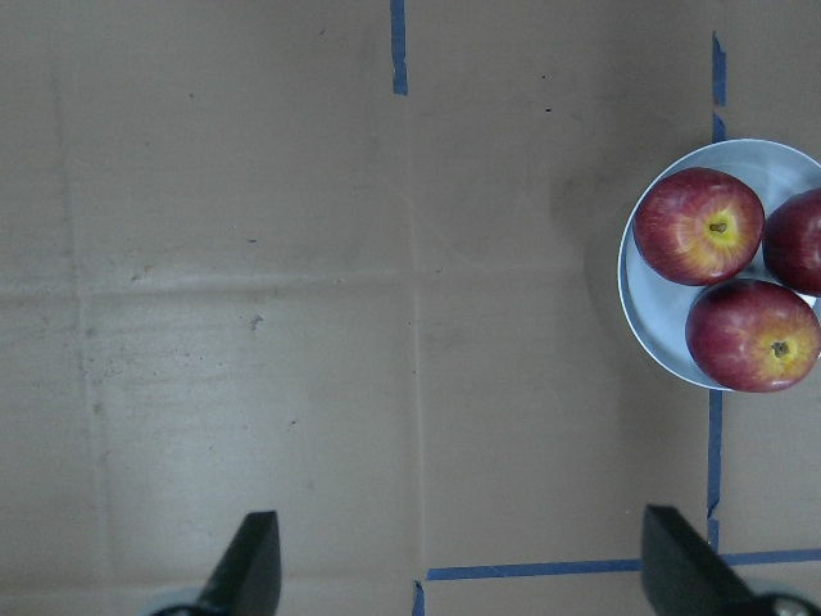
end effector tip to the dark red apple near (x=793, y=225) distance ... 35.7 cm
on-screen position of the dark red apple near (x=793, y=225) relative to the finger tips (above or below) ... above
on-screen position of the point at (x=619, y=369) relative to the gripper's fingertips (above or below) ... above
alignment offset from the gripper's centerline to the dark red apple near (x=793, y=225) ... 24.3 cm right, 9.2 cm up
